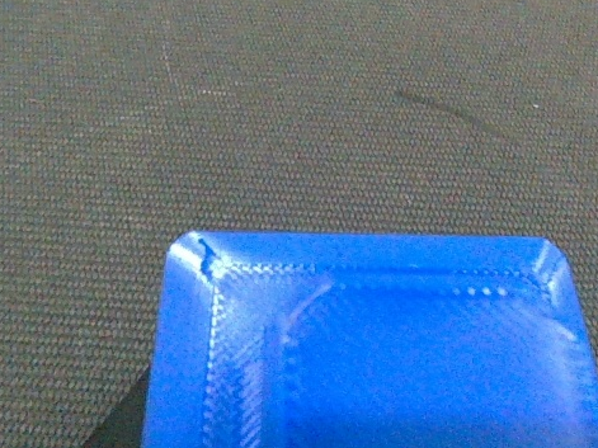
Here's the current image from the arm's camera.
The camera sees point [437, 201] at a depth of 0.139 meters.
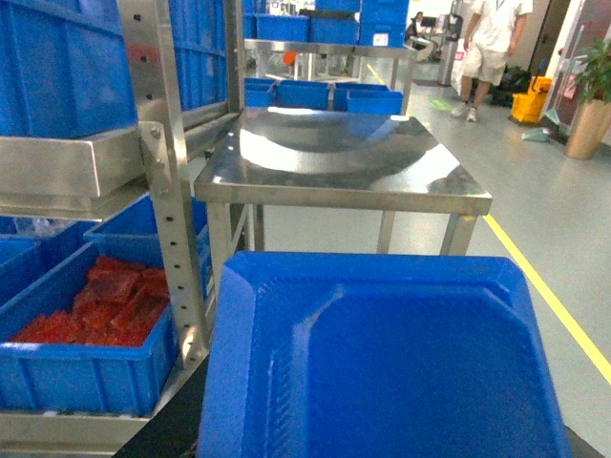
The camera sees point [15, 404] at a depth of 0.760 meters.
